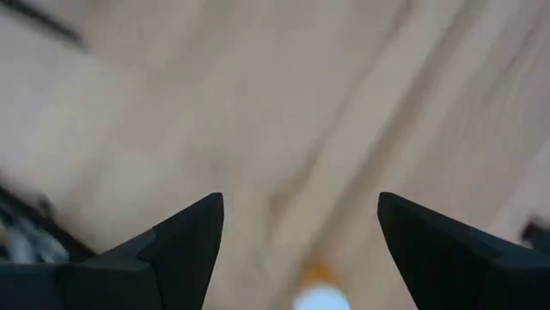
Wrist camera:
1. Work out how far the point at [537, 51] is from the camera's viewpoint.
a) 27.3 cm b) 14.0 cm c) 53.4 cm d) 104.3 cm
a)
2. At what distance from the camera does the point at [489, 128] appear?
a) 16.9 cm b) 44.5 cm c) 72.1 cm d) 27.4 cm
d)
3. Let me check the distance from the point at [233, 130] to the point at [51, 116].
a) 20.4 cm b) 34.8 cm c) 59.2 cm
a)
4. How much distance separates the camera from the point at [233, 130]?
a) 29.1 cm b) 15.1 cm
a)
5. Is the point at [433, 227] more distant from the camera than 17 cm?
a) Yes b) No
b)
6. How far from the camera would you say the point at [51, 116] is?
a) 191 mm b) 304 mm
b)
